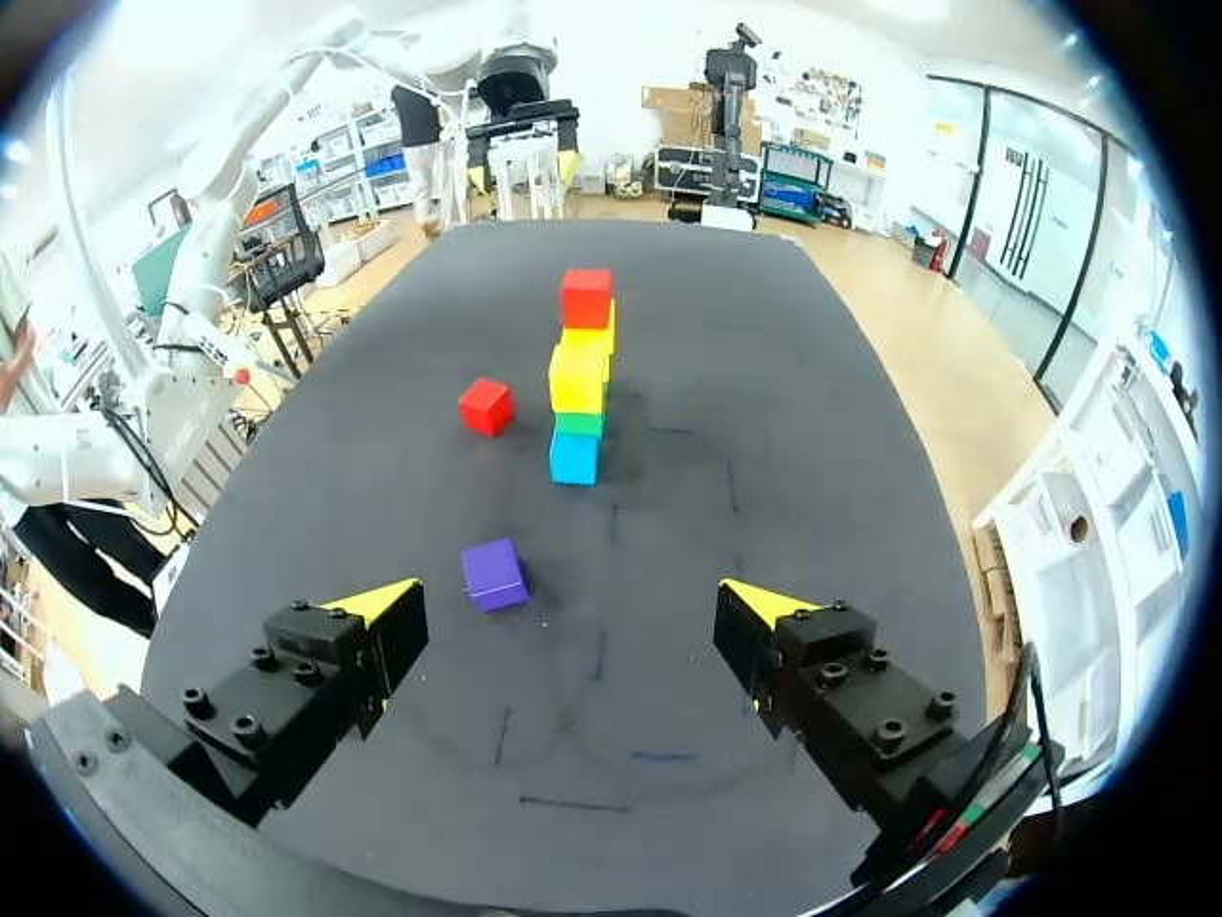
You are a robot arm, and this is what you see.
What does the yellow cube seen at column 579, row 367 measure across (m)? 0.032 m
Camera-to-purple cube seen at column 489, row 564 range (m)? 0.213 m
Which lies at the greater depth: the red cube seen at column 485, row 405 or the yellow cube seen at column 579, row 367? the red cube
